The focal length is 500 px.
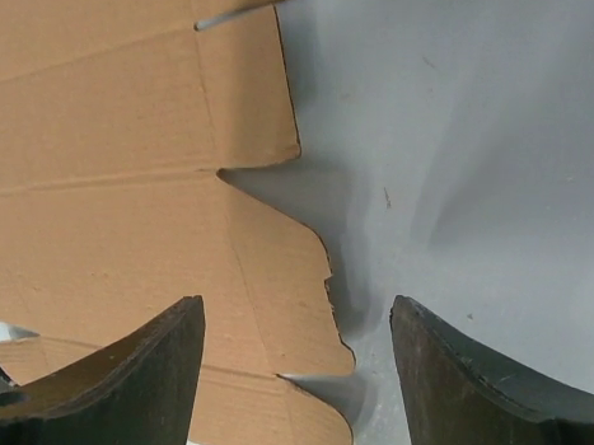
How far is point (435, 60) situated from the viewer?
13.7 centimetres

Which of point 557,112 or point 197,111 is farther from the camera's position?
point 197,111

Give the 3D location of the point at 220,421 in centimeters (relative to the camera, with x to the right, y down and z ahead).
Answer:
(-3.8, 9.9, 24.3)

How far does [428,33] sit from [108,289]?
0.190 metres

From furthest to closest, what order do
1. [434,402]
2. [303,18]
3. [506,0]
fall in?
[303,18] → [506,0] → [434,402]

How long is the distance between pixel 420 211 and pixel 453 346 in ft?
0.204

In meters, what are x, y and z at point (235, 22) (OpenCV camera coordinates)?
(-0.019, -0.063, 0.160)

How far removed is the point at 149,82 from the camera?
0.186 metres

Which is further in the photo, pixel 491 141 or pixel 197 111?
pixel 197 111

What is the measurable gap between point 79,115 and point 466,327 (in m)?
0.174

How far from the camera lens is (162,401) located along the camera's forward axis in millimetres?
103

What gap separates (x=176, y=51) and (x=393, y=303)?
113 millimetres

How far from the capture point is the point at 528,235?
5.53 inches

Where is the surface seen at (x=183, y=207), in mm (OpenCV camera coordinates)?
(-45, -6, 201)

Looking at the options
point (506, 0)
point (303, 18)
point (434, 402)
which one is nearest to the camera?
point (434, 402)

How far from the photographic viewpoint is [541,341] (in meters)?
0.149

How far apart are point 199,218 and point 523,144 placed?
0.396 ft

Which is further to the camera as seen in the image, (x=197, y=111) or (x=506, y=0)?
(x=197, y=111)

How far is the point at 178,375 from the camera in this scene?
116 mm

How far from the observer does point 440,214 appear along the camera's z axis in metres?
0.151

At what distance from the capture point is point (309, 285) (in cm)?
18.3

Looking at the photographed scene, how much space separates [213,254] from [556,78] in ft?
0.443

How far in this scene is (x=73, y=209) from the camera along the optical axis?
9.33 inches
